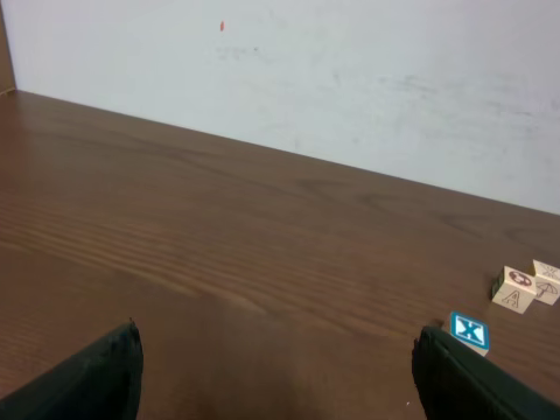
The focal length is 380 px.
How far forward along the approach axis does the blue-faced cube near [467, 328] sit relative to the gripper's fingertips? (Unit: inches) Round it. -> Approximately 6 in
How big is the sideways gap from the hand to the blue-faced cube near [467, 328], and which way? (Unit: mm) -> 152 mm to the right
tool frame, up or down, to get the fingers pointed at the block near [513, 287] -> Down
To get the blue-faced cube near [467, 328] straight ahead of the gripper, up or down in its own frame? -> Down
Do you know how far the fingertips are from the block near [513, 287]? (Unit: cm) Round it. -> Approximately 36 cm
